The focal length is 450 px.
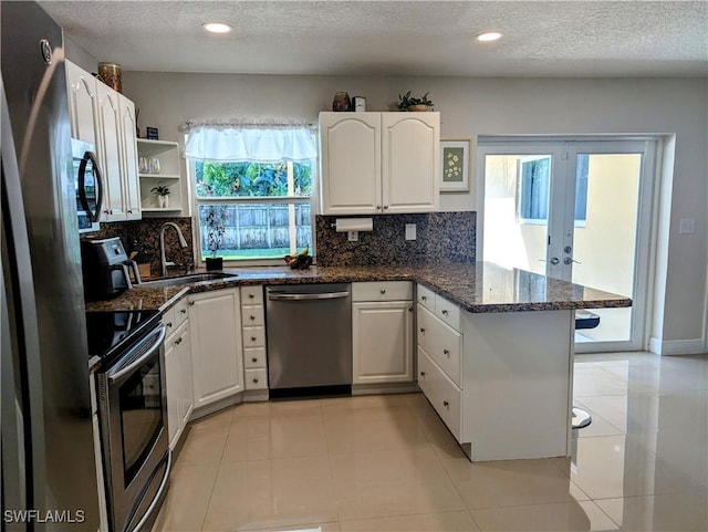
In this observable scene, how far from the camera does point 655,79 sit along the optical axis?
396 centimetres

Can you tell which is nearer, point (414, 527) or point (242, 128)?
point (414, 527)

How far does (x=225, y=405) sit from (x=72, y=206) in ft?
8.30

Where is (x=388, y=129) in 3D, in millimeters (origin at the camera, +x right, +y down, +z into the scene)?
(266, -1039, 3457)

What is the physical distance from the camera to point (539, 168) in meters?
4.10

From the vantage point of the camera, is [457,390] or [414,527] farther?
[457,390]

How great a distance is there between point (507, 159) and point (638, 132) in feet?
3.83

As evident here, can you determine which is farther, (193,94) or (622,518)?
(193,94)

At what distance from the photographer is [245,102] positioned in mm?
3654

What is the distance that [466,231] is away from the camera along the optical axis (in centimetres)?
397

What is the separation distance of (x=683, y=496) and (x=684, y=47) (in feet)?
9.43

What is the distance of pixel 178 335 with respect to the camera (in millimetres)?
2623

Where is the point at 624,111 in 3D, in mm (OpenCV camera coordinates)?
(2368, -1356, 3965)

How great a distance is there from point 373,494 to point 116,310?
152cm

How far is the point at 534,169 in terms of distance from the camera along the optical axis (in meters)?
4.10

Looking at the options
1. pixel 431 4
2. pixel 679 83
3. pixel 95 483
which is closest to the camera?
pixel 95 483

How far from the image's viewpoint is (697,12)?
2.54 metres

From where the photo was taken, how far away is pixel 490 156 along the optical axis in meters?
4.03

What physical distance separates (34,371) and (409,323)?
2738 millimetres

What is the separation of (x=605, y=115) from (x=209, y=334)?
3.74m

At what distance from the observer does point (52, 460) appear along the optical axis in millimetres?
854

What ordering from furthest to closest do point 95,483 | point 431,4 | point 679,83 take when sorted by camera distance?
1. point 679,83
2. point 431,4
3. point 95,483

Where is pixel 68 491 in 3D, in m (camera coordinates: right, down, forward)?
(-0.58, 0.46, 0.92)
